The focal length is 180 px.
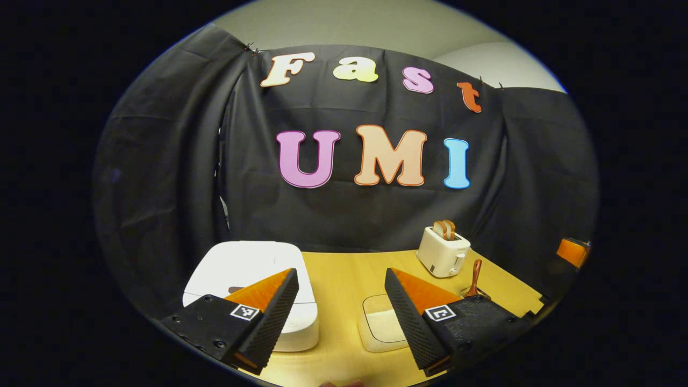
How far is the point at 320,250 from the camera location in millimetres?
775

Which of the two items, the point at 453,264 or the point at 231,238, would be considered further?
the point at 231,238

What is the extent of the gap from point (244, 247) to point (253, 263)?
0.056 metres

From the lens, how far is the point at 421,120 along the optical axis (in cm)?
66.1

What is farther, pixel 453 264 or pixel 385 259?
pixel 385 259

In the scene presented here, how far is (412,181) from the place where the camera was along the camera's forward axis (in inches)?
28.23

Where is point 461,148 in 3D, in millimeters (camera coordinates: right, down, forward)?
(579, -275, 669)

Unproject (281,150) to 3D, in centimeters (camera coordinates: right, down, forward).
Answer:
(-27.3, -23.5, 69.7)

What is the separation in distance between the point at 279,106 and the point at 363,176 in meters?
0.543

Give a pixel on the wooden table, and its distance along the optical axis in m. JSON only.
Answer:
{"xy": [338, 269], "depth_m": 0.556}

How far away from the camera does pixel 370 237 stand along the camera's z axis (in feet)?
2.550

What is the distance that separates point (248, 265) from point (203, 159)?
21.91 inches

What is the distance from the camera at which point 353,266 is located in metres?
0.578

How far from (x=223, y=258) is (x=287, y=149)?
560 millimetres

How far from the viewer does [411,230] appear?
2.524 ft

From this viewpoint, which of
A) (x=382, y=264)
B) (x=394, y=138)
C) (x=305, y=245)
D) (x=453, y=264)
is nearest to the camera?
(x=453, y=264)

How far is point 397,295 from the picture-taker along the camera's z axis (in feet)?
0.332

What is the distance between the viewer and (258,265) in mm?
339
